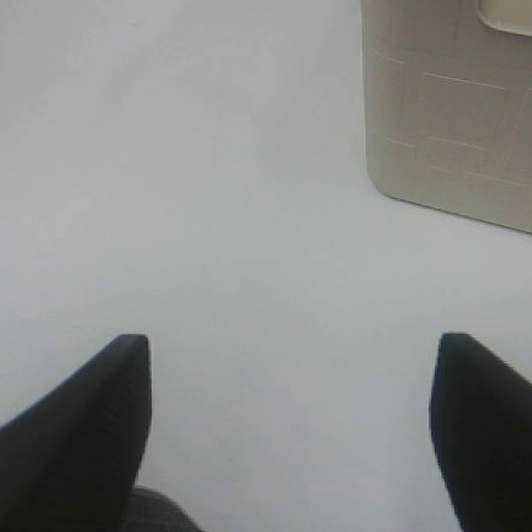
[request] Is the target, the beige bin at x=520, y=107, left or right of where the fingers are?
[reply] It's right for the beige bin at x=520, y=107.
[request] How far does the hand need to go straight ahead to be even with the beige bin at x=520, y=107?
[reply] Close to 23.7 cm.
